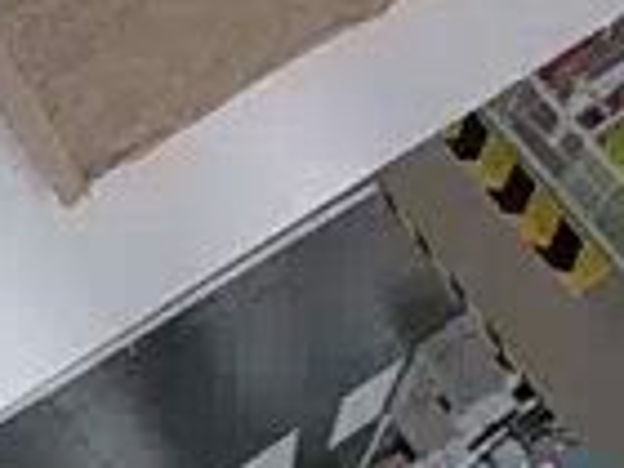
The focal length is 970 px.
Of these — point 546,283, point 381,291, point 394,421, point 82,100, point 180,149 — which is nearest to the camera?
point 82,100

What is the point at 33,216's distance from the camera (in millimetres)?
491

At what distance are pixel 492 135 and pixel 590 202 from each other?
0.38 meters

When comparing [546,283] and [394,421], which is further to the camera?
[394,421]

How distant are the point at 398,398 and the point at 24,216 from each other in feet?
26.50

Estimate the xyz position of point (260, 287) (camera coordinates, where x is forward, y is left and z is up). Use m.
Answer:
(3.763, 0.200, -0.197)

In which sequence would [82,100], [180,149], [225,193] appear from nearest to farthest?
[82,100]
[180,149]
[225,193]

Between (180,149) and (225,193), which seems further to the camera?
(225,193)

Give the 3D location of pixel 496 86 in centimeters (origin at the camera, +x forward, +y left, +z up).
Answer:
(76.2, -14.5, 11.7)

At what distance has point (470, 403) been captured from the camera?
7566 millimetres

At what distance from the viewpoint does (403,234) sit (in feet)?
14.41

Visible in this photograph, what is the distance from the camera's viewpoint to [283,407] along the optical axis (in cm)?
596.4

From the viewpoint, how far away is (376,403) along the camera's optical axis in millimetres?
8003

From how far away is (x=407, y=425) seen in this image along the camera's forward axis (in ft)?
28.71

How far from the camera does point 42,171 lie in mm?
453

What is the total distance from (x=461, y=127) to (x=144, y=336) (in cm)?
141.9

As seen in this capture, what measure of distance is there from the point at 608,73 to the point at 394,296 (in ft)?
10.02

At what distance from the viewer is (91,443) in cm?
407.1

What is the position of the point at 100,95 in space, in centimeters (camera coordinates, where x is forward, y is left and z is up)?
(43.1, 9.6, 6.3)

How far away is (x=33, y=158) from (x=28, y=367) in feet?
0.84

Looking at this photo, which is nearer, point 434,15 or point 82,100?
point 82,100

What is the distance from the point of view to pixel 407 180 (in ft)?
10.25

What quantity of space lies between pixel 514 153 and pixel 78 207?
2.15 metres
